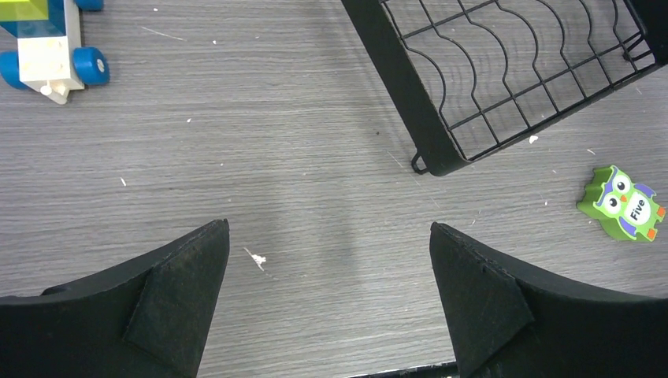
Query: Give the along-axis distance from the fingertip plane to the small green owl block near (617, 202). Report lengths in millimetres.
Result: 110mm
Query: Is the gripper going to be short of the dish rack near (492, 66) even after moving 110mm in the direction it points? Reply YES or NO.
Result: YES
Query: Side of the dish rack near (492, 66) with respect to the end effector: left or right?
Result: Right
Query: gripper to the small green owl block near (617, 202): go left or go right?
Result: Right
